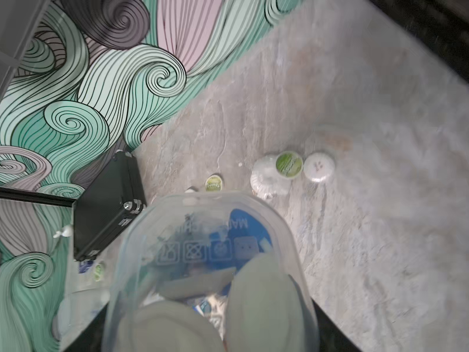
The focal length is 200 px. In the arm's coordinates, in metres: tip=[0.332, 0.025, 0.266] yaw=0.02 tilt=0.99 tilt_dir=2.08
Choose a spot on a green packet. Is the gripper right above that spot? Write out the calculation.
Green packet: at (213, 183)
Where the gripper would land: (313, 266)
Offset right in the image ≈ -0.174 m
Offset up in the image ≈ 0.154 m
Image right, in the arm's axes = (cos(yaw), sin(yaw)) = (cos(0.02), sin(0.02)) = (1.000, 0.020)
Image up, in the arm's axes = (-sin(yaw), cos(yaw)) = (-0.020, 1.000)
Move = offset right × image right + offset up × image up = -0.174 × (1.000, 0.020) + 0.154 × (-0.020, 1.000) = (-0.177, 0.151) m
Target = tip + move = (0.332, 0.025) + (-0.177, 0.151) = (0.155, 0.176) m
Distance to move = √((-0.177)² + 0.151²) = 0.233 m
Lined up (within 0.02 m)? 0.233 ≥ 0.02, so no
